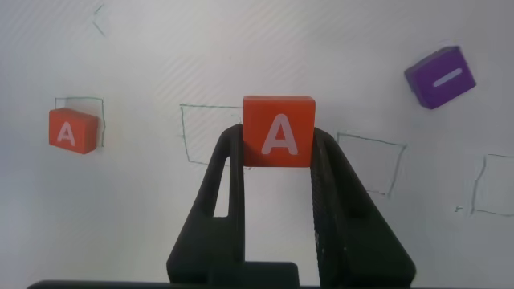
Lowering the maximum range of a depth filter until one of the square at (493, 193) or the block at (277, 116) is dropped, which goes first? the square
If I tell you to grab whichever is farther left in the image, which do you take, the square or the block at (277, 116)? the block
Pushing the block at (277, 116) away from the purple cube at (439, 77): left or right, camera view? left
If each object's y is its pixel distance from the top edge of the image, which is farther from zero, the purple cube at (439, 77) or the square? the square
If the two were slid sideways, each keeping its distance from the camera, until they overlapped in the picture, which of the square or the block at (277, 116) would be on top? the block
